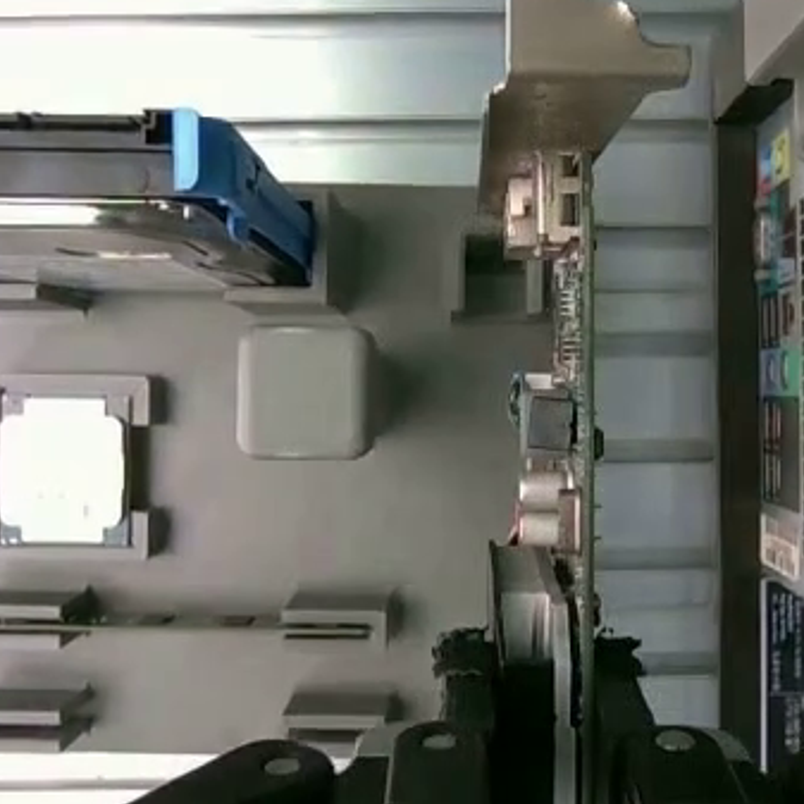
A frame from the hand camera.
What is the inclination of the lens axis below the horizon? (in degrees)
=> 83
